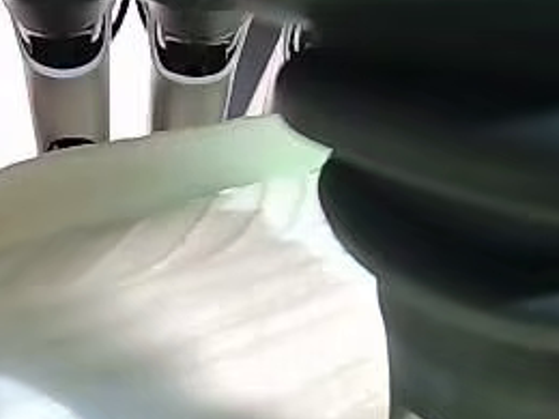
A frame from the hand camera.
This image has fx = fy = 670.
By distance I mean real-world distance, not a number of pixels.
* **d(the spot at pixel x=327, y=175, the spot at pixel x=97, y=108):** 8.1 cm
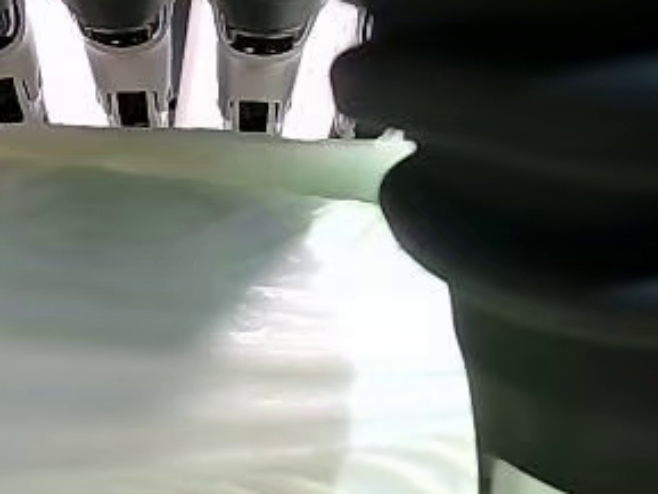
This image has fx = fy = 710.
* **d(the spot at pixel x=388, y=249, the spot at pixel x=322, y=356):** 1.9 cm
